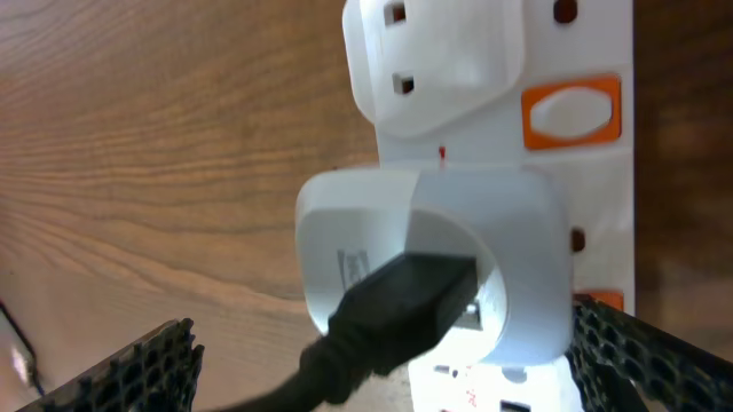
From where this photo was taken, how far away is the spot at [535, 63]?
~3.4 in.
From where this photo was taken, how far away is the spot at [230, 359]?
~9.3 in.
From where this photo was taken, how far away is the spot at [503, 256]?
~2.8 in.
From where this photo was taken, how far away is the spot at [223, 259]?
~8.4 in.
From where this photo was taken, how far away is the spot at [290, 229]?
~7.1 in.
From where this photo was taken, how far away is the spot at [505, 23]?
~3.4 in.
